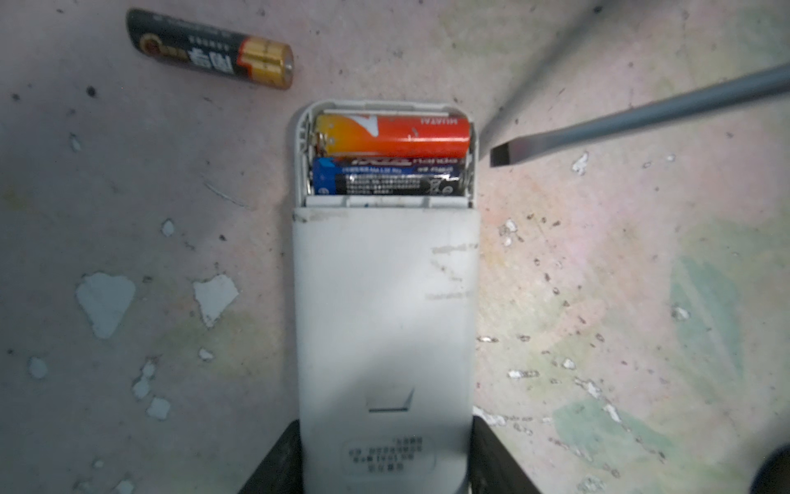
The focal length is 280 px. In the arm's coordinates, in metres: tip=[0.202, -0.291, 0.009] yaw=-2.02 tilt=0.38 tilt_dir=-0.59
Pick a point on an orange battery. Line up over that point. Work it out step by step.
Orange battery: pixel (368, 131)
Going straight down, the gripper lands at: (381, 430)
Error right in the image: about -0.004 m
Error up in the image: about 0.088 m
Image right, in the arm's axes = (cos(yaw), sin(yaw)) = (cos(-2.02), sin(-2.02)) = (-0.434, -0.901)
Image up, in the arm's axes = (-sin(yaw), cos(yaw)) = (0.901, -0.434)
Move = error right * image right + error up * image up = -0.004 * (-0.434, -0.901) + 0.088 * (0.901, -0.434) = (0.081, -0.035) m
Goal = tip + move = (0.202, -0.291) + (0.081, -0.035) = (0.283, -0.326) m
Distance to move = sqrt(0.081^2 + (-0.035)^2) = 0.088 m
Lined up to begin with (within 0.02 m)? 0.088 >= 0.02, so no
